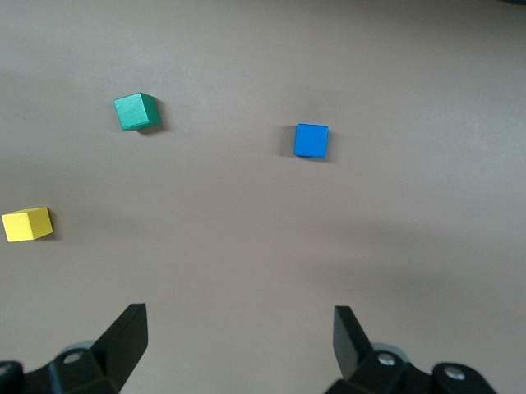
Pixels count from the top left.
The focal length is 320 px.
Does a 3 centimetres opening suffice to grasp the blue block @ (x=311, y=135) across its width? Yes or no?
No.
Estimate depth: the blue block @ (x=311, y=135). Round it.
50 centimetres.
